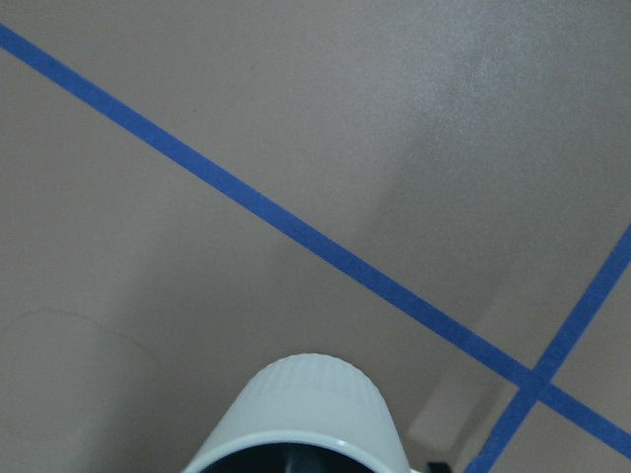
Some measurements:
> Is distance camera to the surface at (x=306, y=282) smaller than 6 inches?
Nope.
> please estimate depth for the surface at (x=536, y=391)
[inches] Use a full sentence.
The z-distance from the camera to the surface at (x=536, y=391) is 8.4 inches.
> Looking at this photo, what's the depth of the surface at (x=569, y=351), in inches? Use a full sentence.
In this image, the depth of the surface at (x=569, y=351) is roughly 8.4 inches.
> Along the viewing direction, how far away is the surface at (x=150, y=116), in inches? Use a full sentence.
The surface at (x=150, y=116) lies at roughly 8.9 inches from the camera.
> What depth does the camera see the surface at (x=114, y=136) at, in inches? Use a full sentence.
In this image, the depth of the surface at (x=114, y=136) is roughly 8.9 inches.
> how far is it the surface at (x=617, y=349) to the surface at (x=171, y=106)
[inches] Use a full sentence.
Measured point to point, the surface at (x=617, y=349) and the surface at (x=171, y=106) are 9.6 inches apart.
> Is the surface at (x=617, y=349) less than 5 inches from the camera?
Nope.
